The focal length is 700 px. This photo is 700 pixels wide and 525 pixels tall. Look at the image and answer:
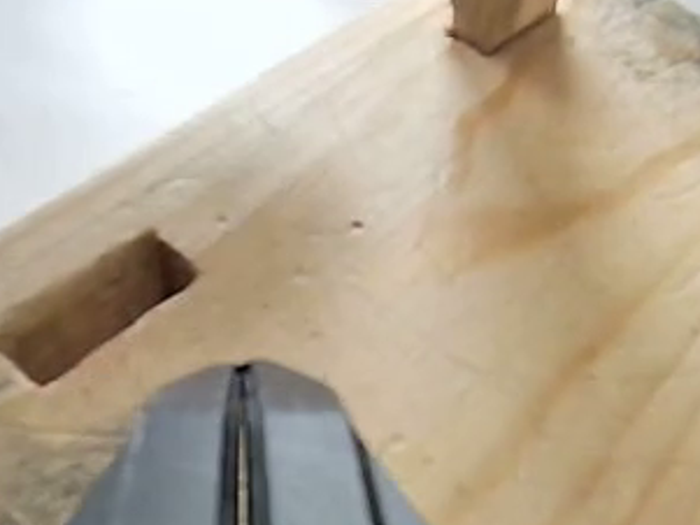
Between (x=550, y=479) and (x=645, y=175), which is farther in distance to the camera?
(x=645, y=175)

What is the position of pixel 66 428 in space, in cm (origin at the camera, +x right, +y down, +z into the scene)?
(-4.2, 2.5, 9.9)

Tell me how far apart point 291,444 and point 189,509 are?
0.046 ft

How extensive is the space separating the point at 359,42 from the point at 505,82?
3.6cm

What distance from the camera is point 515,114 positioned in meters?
0.18

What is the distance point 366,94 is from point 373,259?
0.157ft

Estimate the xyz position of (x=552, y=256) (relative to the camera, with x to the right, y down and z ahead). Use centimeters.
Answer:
(3.9, 0.0, 15.1)

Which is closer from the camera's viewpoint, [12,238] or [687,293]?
[12,238]

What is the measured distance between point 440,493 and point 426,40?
0.12m

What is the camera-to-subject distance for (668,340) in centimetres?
14.5

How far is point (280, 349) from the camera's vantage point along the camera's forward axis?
4.74 inches

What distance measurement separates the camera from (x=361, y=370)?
0.12 m

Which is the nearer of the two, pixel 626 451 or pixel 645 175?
pixel 626 451

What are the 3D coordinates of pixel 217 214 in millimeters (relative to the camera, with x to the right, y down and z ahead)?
(-25, -9, 135)

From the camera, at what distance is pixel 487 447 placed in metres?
0.12

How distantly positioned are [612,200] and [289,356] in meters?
0.09

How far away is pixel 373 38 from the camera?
183mm

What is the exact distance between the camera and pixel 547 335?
13.7cm

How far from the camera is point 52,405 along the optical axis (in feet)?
0.33

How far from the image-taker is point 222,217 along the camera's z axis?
0.443 feet

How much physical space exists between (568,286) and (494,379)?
2.9 cm
